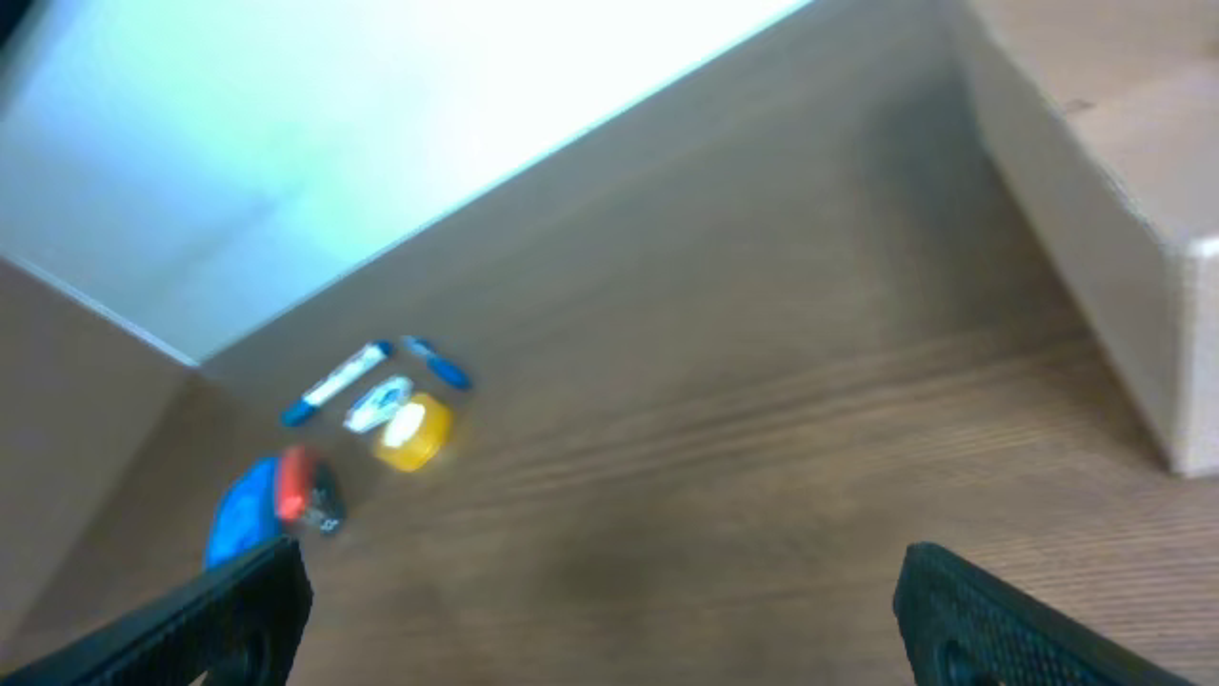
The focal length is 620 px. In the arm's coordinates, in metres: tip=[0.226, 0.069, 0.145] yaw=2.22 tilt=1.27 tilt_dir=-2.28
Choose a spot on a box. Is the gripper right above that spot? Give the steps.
Box: pixel (1090, 69)
Where the gripper would land: below the image
Gap right in the image ≈ 0.170 m
Gap up in the image ≈ 0.244 m
Image right, in the arm's axes = (cos(yaw), sin(yaw)) = (cos(2.22), sin(2.22)) = (-0.605, 0.797)
Image up, in the arm's axes = (-sin(yaw), cos(yaw)) = (-0.797, -0.605)
Move = gap right × image right + gap up × image up = 0.170 × (-0.605, 0.797) + 0.244 × (-0.797, -0.605) = (-0.297, -0.012) m
Target = tip + move = (0.226, 0.069) + (-0.297, -0.012) = (-0.071, 0.057) m
Length of the move = √((-0.297)² + (-0.012)²) = 0.297 m
Lined up (within 0.02 m)? 0.297 ≥ 0.02, so no
